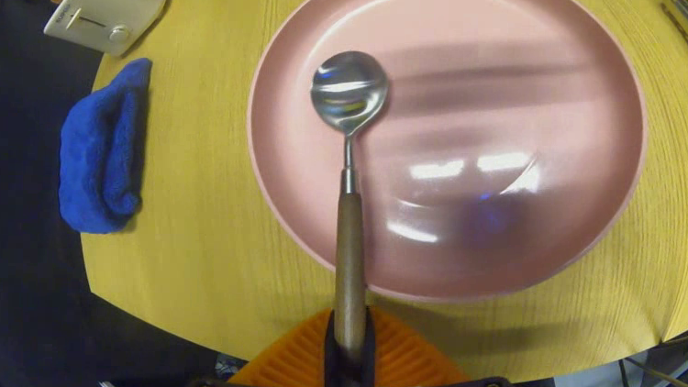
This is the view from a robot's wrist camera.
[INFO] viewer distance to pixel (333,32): 16.4 cm.
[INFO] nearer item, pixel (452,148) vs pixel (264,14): Pixel (452,148).
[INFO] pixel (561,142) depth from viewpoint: 11.9 cm.
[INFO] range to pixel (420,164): 14.9 cm.
